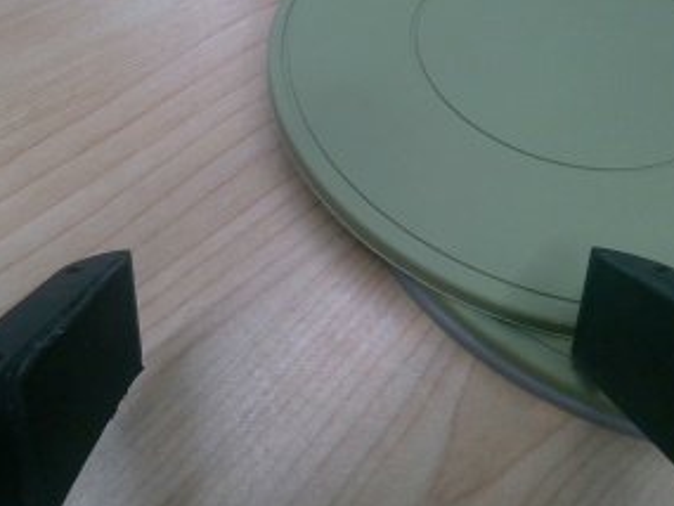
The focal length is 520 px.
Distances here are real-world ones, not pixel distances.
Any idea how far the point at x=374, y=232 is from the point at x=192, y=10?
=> 10.7 centimetres.
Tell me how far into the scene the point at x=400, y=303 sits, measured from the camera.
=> 11.8 centimetres.
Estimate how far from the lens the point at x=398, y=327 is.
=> 11.5 centimetres.
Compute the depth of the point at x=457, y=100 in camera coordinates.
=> 13.3 centimetres.
